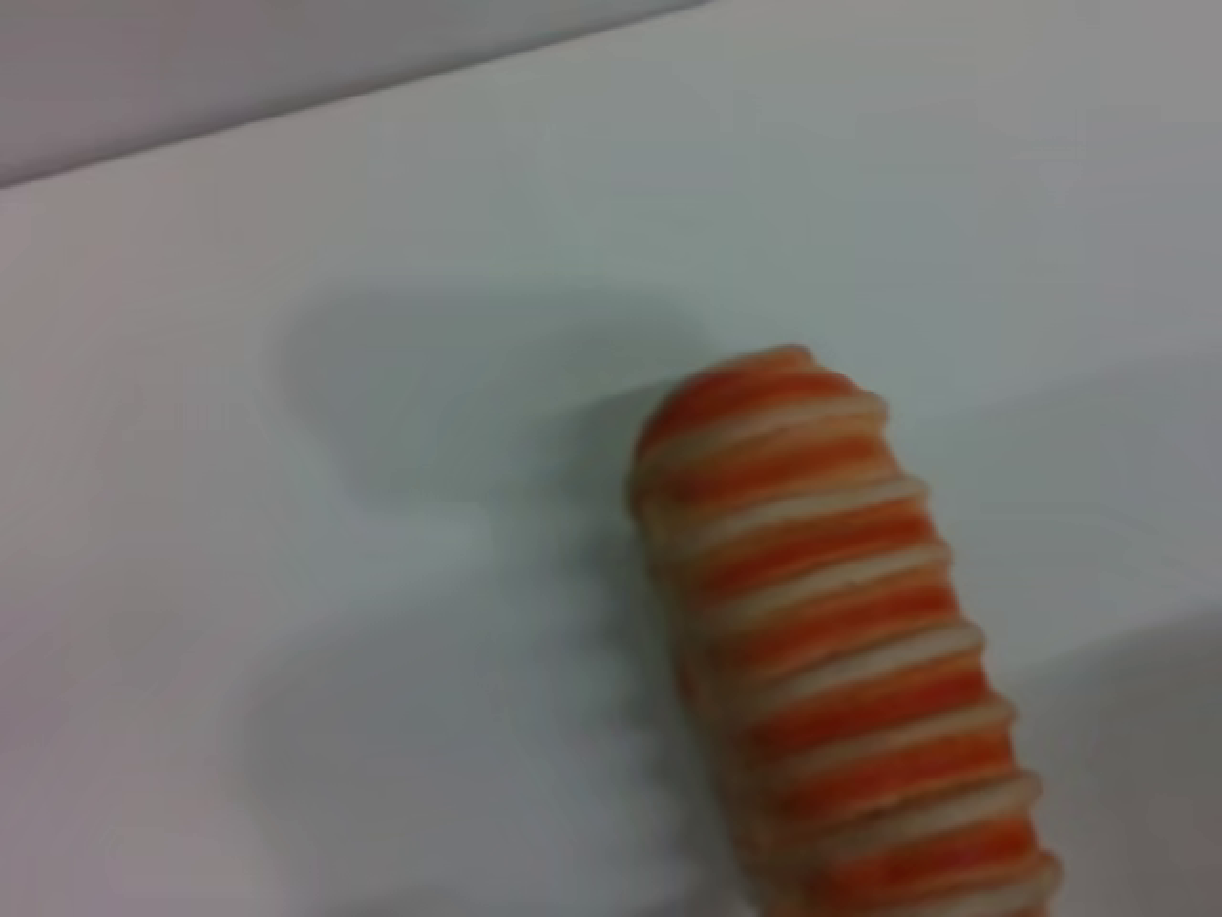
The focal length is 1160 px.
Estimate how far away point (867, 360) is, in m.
0.30
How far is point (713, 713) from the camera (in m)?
0.23
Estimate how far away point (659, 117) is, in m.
0.32
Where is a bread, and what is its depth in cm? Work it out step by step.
Location: (829, 650)
Edges: (688, 706), (963, 613)
Span in pixels = √((963 − 688)² + (706 − 613)²) = 290 px
Actual span ≈ 5.8 cm
Depth = focal length × actual span ÷ span in pixels = 1160 × 5.8 ÷ 290 = 23.2 cm
